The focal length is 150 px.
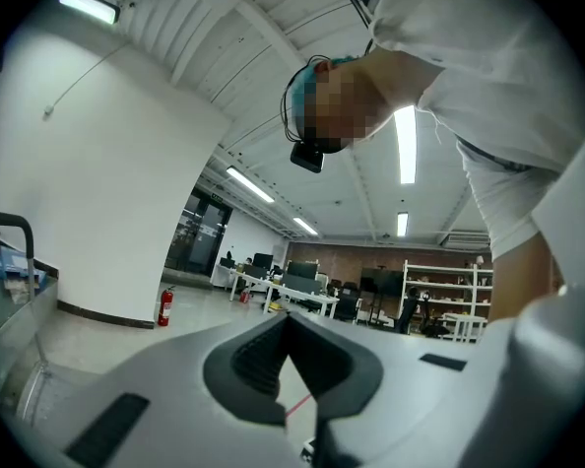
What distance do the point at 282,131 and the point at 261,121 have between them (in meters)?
0.314

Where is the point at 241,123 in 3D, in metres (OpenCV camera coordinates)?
(-0.718, -1.587, 1.795)

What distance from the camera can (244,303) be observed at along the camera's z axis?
3.218 meters

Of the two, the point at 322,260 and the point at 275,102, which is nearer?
the point at 275,102

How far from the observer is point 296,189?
3241 mm

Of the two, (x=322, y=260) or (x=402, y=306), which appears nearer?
(x=402, y=306)

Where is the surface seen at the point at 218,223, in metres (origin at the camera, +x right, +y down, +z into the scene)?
(-2.167, -0.327, 4.061)

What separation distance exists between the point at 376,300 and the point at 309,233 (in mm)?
3067

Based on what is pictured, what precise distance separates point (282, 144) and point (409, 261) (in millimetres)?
4569

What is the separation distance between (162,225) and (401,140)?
8.285 feet

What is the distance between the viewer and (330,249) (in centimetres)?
511.5

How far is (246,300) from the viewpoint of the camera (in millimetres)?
3384

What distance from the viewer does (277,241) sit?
5.329 m

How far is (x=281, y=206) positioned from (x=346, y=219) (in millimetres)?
1827

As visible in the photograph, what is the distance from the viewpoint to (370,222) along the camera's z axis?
10.985ft

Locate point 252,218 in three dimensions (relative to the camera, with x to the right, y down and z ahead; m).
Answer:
(-1.347, -0.539, 4.911)

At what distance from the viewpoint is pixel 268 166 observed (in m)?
2.649

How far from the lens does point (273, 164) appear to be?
256.1 centimetres

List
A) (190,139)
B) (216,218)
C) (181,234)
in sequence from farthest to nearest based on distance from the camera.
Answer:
(216,218)
(181,234)
(190,139)

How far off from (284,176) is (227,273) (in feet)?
10.584

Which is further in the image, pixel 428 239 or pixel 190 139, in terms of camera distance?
pixel 428 239

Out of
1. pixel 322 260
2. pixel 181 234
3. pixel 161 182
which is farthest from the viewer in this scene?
pixel 322 260

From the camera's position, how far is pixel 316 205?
371.4 centimetres
